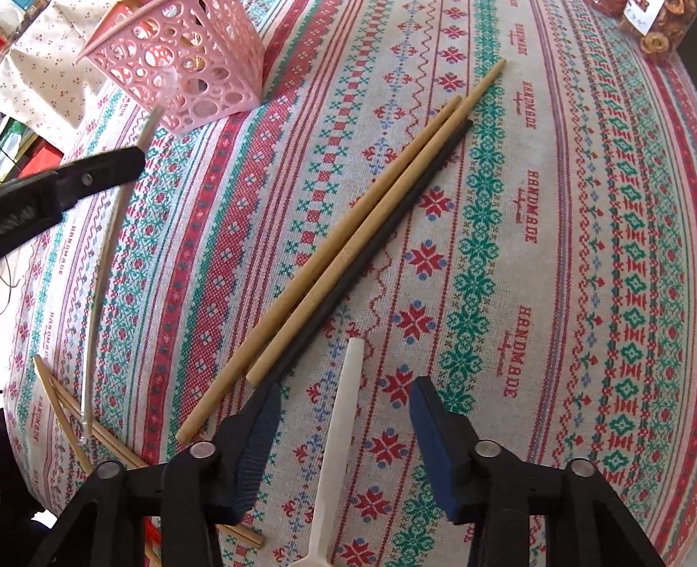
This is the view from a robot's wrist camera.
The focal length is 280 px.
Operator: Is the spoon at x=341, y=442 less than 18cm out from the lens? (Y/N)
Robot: Y
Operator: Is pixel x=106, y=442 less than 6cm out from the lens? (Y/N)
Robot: N
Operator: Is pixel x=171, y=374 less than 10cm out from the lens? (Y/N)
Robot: N
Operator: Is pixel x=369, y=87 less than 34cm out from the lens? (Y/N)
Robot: Y
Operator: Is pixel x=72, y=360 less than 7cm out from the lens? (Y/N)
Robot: N
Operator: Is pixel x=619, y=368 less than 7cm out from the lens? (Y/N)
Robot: N
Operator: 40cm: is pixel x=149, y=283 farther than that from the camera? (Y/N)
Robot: N
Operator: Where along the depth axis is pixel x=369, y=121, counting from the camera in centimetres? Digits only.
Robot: 17
